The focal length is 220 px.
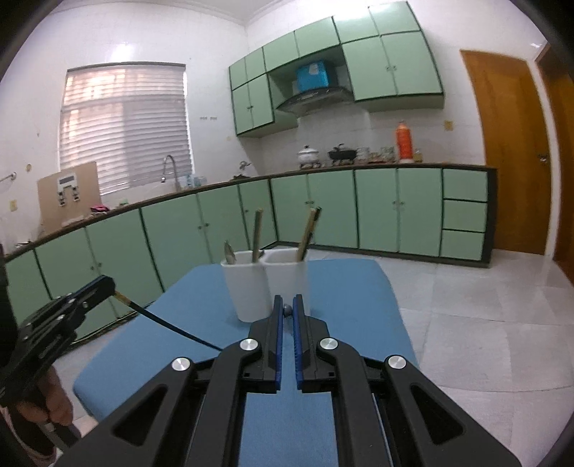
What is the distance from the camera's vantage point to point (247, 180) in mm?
2072

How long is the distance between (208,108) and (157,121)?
27.24 inches

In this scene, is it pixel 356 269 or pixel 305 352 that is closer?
pixel 305 352

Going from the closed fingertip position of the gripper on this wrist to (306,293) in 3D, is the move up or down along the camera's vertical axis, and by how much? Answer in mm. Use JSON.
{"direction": "down", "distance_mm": 46}

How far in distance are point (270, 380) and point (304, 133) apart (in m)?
2.767

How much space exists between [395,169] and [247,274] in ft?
5.154

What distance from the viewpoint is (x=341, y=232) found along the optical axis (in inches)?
78.18

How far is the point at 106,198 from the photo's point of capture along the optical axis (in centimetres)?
142.8

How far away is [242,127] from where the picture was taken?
2.413m

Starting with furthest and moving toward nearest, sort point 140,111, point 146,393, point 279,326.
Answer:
point 140,111
point 279,326
point 146,393

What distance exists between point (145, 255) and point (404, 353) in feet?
5.297

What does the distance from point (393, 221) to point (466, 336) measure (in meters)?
1.101

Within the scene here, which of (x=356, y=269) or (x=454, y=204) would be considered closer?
(x=356, y=269)

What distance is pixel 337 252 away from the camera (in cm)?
206.8

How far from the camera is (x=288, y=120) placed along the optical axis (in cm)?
228.3

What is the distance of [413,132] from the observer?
1.697 metres

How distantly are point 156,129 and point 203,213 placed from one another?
43.29 inches

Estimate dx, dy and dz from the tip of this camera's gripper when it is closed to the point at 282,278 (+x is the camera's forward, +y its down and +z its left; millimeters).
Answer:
(226, 17, 8)

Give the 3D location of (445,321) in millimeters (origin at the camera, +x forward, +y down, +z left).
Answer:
(908, 405, -844)

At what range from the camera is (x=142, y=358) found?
30.4cm

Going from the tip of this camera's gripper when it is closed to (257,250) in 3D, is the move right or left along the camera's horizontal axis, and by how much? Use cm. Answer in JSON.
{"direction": "left", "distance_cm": 4.8}

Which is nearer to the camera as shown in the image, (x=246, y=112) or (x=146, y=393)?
(x=146, y=393)

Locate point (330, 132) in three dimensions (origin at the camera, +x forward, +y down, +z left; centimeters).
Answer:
(223.4, -128.2, -49.0)

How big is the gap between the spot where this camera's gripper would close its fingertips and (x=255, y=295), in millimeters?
264

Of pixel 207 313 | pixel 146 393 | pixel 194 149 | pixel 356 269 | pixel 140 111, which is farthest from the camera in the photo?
pixel 194 149

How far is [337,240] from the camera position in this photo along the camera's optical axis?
2041 millimetres

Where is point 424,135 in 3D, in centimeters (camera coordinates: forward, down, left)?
(163.4, -106.0, -133.1)
